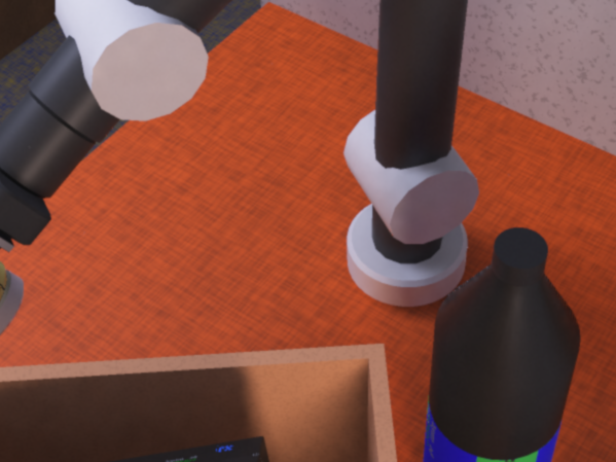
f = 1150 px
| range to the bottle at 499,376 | 66.3 centimetres. |
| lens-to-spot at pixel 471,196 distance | 92.6 centimetres. |
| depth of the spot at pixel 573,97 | 109.5 centimetres. |
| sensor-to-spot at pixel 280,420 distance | 74.8 centimetres. |
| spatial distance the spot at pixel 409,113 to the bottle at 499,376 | 26.0 centimetres. |
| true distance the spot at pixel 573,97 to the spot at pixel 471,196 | 23.1 centimetres. |
